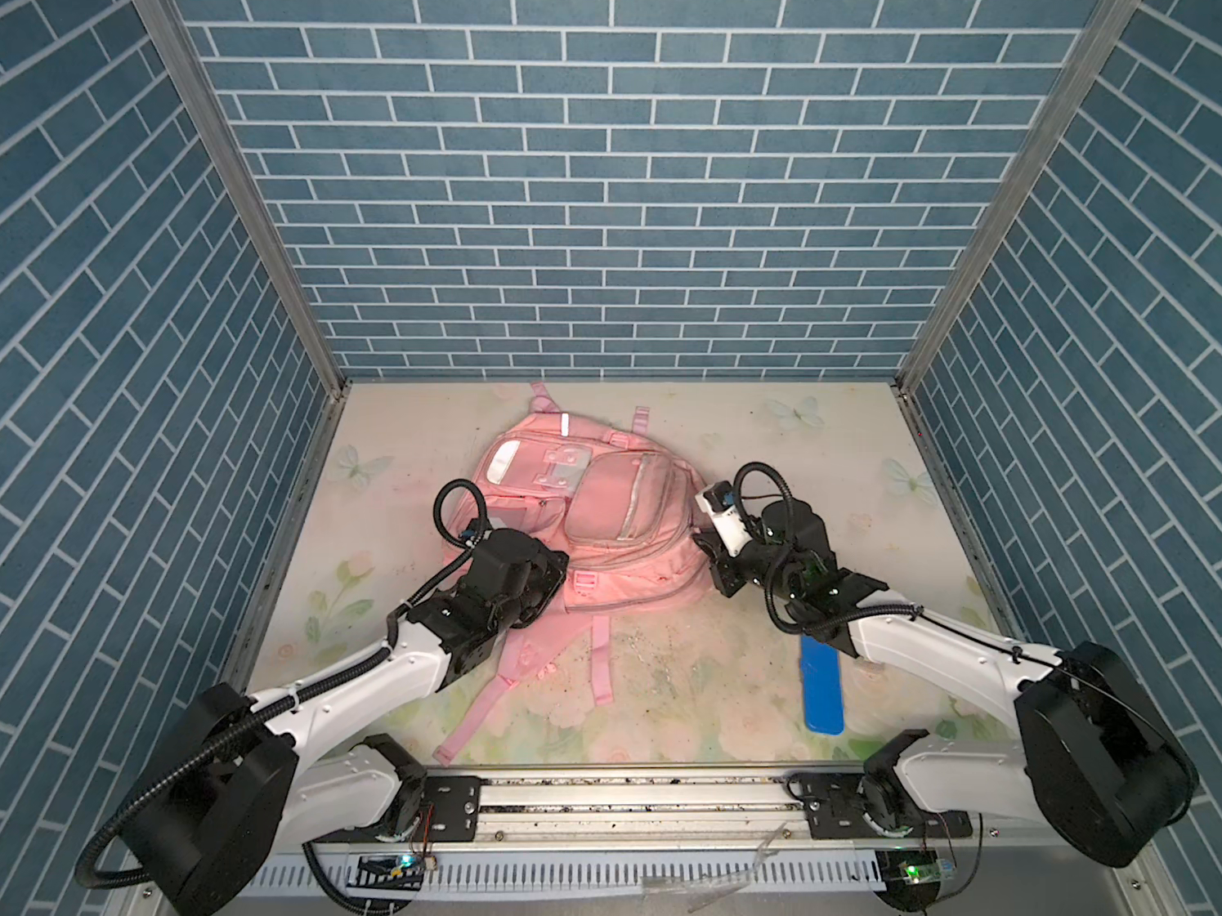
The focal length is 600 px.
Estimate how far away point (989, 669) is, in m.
0.494
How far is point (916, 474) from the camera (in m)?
1.100
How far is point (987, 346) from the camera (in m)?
1.026
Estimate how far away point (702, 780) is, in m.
0.785
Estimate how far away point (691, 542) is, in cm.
87.2
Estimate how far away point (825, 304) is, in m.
1.130
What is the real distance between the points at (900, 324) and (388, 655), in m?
1.080
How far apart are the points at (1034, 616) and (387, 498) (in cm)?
106.3
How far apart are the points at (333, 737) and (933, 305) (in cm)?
117.5
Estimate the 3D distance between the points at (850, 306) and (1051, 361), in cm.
34.5
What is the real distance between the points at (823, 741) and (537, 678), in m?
0.398
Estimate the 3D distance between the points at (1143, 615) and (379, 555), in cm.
105.7
